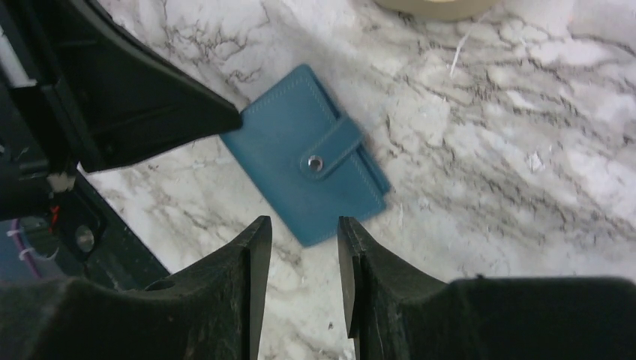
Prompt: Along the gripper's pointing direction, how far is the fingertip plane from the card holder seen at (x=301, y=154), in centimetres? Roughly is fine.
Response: 6 cm

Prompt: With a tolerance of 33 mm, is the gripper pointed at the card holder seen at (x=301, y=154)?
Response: Yes

